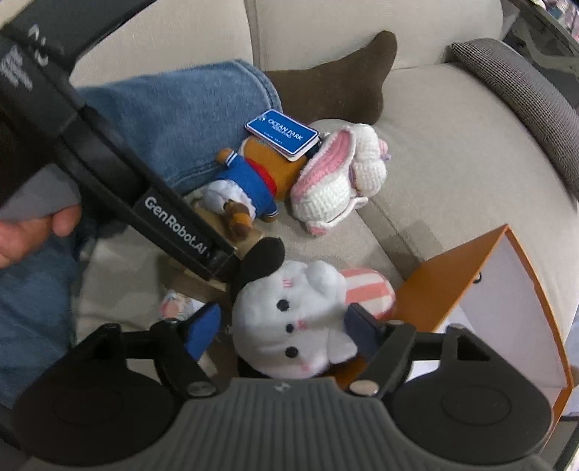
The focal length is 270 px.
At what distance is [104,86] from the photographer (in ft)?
0.538

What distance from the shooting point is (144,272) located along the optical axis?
0.217 meters

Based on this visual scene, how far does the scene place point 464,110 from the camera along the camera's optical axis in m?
0.390

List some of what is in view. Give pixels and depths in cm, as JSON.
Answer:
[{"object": "box", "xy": [447, 278], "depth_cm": 17.1}, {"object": "blue sailor jacket", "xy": [257, 177], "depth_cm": 21.5}, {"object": "crocheted white-and-pink rabbit", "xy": [336, 177], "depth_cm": 21.4}]

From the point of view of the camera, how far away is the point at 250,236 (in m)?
0.194

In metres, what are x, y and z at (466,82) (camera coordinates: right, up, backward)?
(0.388, 0.337, -0.441)

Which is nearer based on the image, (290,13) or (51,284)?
(51,284)

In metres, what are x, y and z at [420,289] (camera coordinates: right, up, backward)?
(0.104, -0.042, -0.198)

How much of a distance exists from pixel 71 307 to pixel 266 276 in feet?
0.655

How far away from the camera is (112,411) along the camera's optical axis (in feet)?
0.128

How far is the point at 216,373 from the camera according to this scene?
0.196m

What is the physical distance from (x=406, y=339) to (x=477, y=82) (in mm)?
674

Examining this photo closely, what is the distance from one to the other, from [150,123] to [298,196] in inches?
5.16

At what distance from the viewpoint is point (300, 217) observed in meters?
0.227

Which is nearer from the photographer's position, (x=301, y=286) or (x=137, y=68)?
(x=301, y=286)

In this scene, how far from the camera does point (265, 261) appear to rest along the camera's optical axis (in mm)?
158

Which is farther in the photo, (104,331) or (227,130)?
(227,130)

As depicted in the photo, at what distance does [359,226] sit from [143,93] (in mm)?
234
